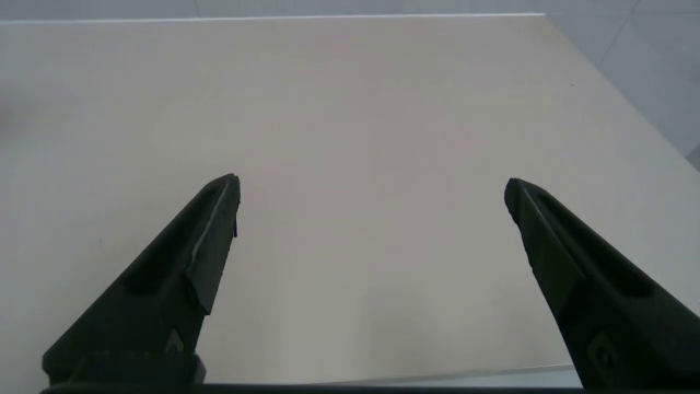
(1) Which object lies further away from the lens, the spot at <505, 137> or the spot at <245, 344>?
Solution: the spot at <505, 137>
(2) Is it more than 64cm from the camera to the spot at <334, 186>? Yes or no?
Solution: no
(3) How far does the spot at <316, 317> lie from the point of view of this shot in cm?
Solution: 29.1cm
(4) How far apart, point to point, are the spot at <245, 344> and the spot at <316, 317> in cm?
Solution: 5.8cm
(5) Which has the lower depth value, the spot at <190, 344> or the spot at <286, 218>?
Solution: the spot at <190, 344>
